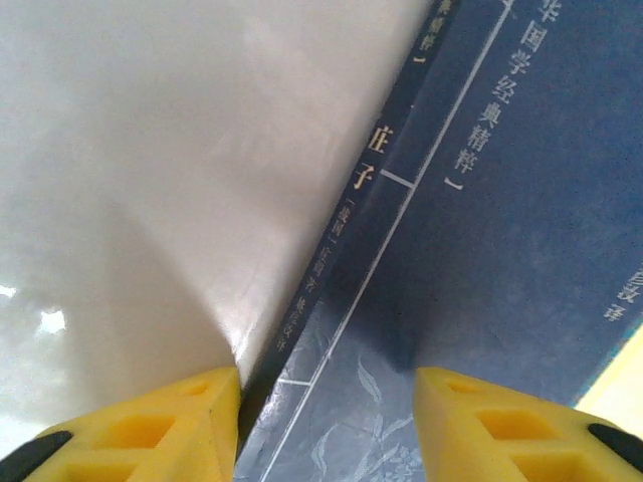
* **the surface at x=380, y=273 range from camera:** 0.09 metres
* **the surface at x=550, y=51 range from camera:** 0.08 metres
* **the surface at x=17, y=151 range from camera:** 0.06 metres
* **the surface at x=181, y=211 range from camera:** 0.08 metres
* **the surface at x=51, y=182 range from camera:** 0.07 metres
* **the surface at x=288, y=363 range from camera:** 0.09 metres
